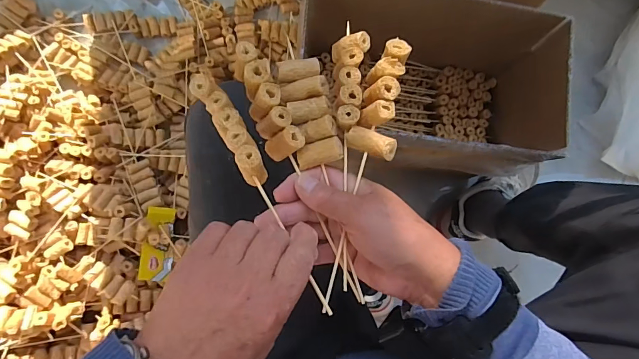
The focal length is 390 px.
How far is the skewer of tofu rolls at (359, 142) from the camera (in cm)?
31.7
